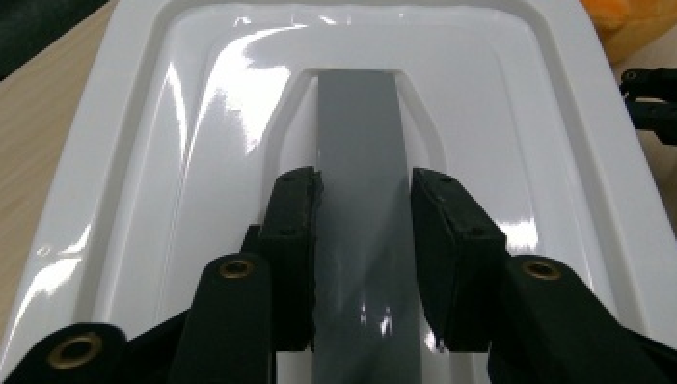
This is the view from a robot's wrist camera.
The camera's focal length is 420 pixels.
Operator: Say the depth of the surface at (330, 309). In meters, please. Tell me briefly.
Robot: I'd estimate 0.094m.
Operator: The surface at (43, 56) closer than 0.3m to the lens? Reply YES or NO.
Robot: NO
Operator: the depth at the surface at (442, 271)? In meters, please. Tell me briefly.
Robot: Around 0.082m.
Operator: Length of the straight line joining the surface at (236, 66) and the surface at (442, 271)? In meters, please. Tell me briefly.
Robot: About 0.130m apart.
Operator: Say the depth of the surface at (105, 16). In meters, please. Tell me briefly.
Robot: The surface at (105, 16) sits about 0.383m away.
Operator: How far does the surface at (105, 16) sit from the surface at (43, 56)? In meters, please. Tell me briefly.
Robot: 0.066m or so.
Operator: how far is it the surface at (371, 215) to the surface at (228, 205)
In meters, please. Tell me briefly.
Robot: Approximately 0.060m.
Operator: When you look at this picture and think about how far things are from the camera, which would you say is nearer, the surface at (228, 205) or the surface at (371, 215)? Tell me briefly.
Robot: Closer: the surface at (371, 215)
